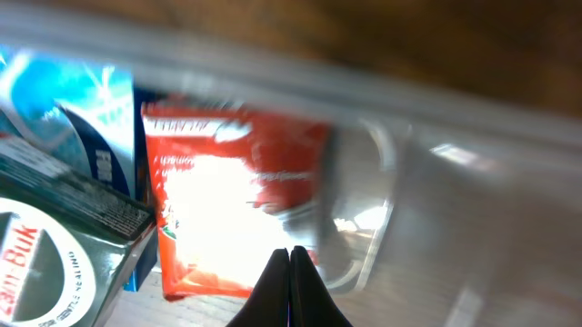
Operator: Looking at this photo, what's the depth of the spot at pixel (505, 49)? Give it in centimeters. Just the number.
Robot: 12.9
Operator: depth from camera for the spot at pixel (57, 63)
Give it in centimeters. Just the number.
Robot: 10.6
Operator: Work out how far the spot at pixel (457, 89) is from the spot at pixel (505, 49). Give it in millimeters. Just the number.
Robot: 25
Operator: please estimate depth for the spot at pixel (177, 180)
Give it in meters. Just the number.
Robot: 0.110
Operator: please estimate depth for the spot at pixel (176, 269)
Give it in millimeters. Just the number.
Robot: 120
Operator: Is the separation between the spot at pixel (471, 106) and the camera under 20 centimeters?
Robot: Yes
